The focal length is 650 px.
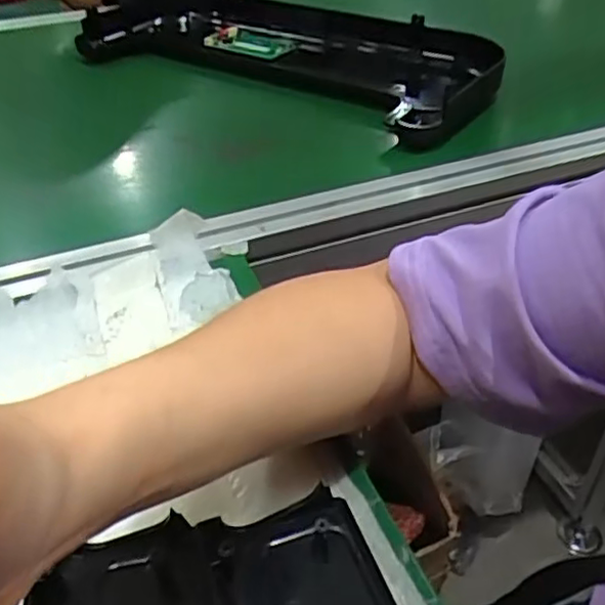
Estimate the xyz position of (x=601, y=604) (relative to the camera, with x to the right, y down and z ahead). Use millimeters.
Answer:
(171, 173, 377)

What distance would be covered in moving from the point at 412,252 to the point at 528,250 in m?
0.052

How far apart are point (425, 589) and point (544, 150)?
40.8 centimetres

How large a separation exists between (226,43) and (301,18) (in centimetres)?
9.8

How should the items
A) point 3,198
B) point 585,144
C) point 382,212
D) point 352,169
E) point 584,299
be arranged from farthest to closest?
point 3,198 → point 352,169 → point 585,144 → point 382,212 → point 584,299

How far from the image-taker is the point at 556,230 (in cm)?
26.8

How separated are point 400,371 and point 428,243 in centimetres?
6.2

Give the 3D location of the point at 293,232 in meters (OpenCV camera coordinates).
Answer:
(-0.007, -0.053, 0.488)

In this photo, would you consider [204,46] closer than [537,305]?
No

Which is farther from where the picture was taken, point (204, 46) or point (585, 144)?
point (204, 46)

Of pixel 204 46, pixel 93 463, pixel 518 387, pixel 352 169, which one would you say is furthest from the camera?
pixel 204 46

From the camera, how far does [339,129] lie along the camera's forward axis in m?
0.676

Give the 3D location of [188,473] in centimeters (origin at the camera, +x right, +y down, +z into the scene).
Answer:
(-3.5, 5.3, 20.1)

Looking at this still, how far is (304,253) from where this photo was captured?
0.509m

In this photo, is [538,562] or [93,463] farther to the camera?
[538,562]

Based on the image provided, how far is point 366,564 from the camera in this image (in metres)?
0.274

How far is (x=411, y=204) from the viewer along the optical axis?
509 mm

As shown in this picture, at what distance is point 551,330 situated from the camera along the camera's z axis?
0.265 metres

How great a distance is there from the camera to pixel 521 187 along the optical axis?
54.8 cm

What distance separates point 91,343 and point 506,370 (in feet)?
0.769

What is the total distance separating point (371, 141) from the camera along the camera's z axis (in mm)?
631

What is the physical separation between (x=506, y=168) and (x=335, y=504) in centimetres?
35.1

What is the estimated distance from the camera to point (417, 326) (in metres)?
0.301
